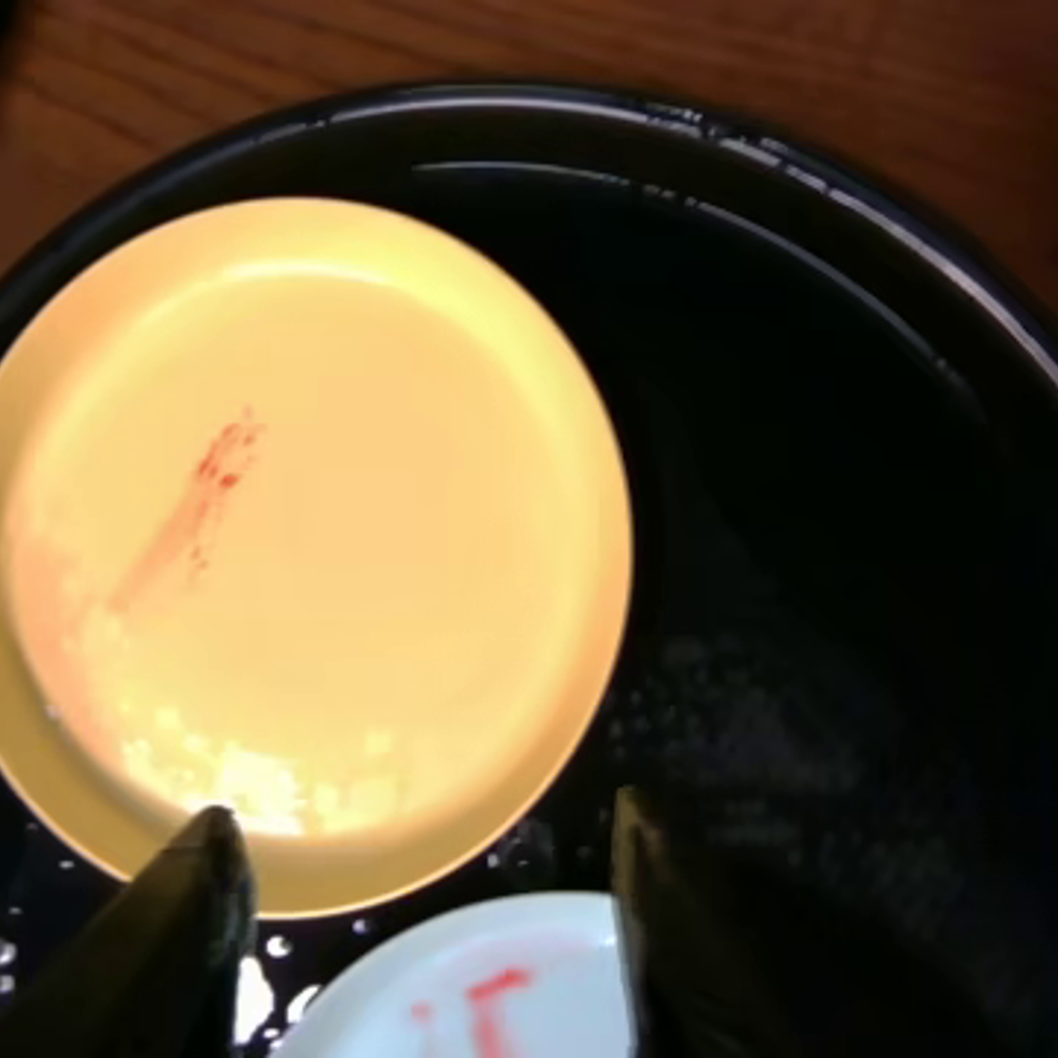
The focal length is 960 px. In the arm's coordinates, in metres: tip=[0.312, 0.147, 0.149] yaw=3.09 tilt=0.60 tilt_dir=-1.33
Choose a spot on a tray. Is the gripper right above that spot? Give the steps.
Tray: pixel (941, 589)
Going straight down, the gripper lands at: (518, 749)
Error right in the image: about 0.100 m
Error up in the image: about 0.038 m
Image right, in the arm's axes = (cos(yaw), sin(yaw)) = (cos(3.09), sin(3.09)) = (-0.999, 0.052)
Image up, in the arm's axes = (-sin(yaw), cos(yaw)) = (-0.052, -0.999)
Move = error right * image right + error up * image up = 0.100 * (-0.999, 0.052) + 0.038 * (-0.052, -0.999) = (-0.102, -0.033) m
Goal = tip + move = (0.312, 0.147) + (-0.102, -0.033) = (0.210, 0.114) m
Distance to move = sqrt((-0.102)^2 + (-0.033)^2) = 0.107 m
Lined up (within 0.02 m)? 0.107 >= 0.02, so no
